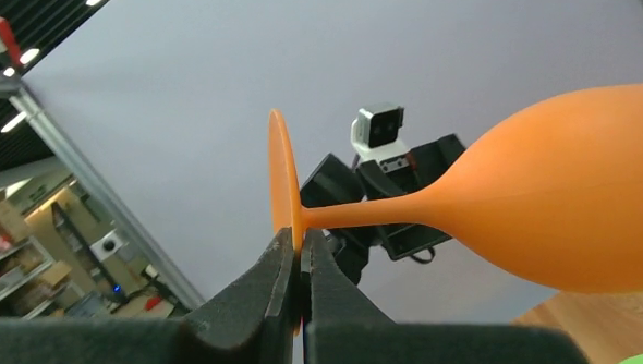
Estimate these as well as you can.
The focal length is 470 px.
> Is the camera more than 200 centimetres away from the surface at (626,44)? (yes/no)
No.
